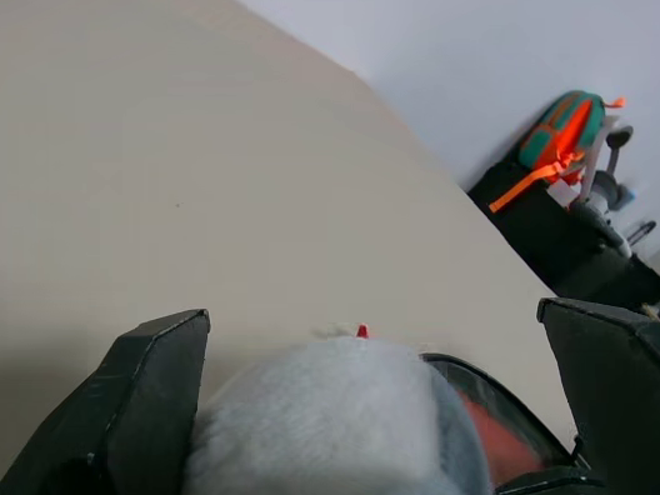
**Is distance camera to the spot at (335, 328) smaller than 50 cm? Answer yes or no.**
yes

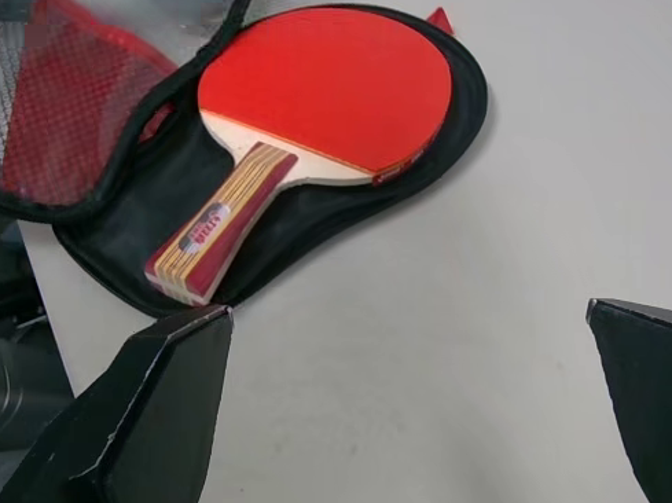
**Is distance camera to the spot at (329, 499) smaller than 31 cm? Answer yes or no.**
yes

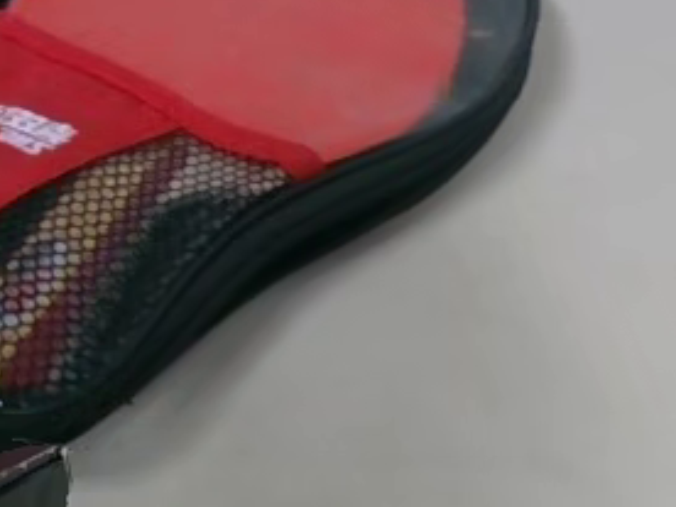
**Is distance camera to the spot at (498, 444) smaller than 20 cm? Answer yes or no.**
no

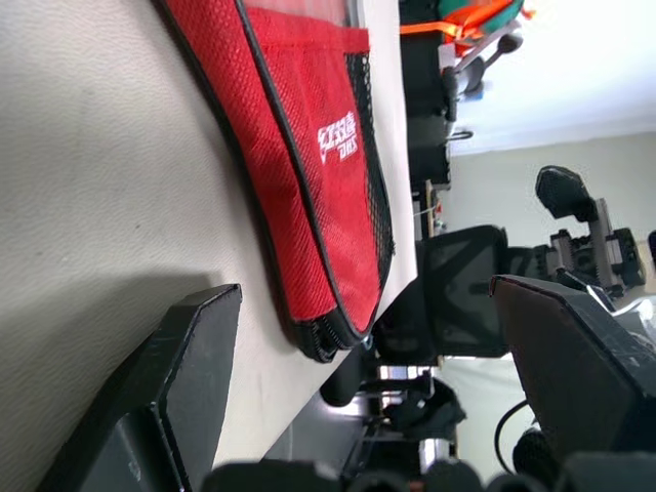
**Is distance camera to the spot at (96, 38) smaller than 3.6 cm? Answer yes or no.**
no

